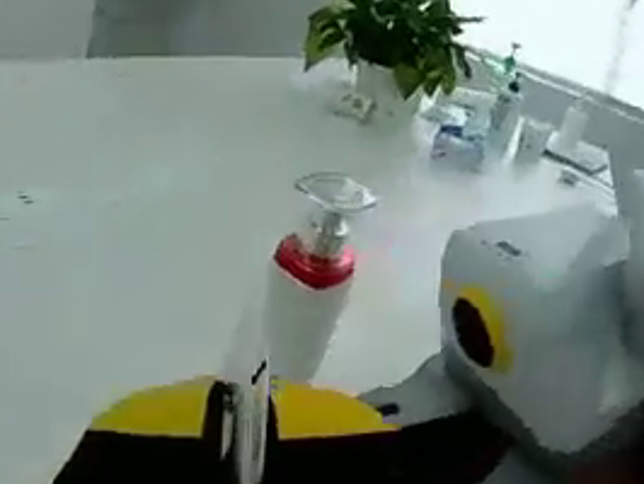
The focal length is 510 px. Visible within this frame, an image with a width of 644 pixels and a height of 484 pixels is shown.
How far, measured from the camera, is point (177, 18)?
275.8 centimetres

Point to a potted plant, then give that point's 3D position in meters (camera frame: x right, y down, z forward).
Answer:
(395, 30), at (0.165, -0.431, 0.995)

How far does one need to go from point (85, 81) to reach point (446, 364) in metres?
0.906

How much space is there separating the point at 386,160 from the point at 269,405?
31.87 inches

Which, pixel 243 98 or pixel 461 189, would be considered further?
pixel 243 98

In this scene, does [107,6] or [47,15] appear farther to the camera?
[107,6]

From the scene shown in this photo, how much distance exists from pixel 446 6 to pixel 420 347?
0.827 meters

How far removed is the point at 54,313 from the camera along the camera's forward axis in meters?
0.342

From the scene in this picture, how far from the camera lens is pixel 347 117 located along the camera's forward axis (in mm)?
1088

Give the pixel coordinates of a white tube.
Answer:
(248, 465)

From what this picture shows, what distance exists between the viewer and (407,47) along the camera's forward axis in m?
1.003

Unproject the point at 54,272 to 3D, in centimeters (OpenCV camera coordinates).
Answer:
(-21.8, 3.2, 38.3)

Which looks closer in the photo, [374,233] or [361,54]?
[374,233]

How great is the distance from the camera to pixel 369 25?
101.5 centimetres

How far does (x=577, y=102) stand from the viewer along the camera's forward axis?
2015 mm

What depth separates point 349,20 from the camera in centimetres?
104.2

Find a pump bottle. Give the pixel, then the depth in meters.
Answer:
[311,279], 0.269 meters

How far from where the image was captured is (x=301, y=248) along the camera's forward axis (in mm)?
272

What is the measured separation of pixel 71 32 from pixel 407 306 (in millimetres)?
2626

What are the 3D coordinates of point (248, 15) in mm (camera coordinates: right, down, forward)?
(-377, -1211, 2536)
